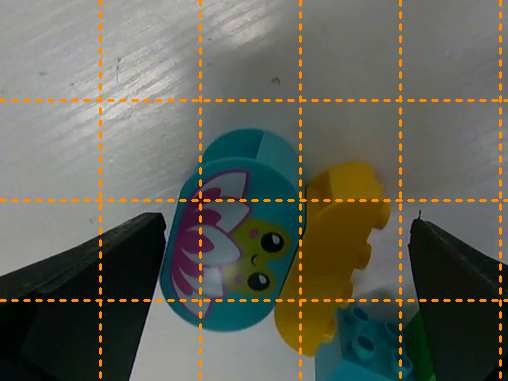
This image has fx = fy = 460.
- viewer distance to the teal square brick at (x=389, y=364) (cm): 16.5
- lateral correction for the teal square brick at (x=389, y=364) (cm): right 3.8
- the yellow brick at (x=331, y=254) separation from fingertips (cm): 1.9
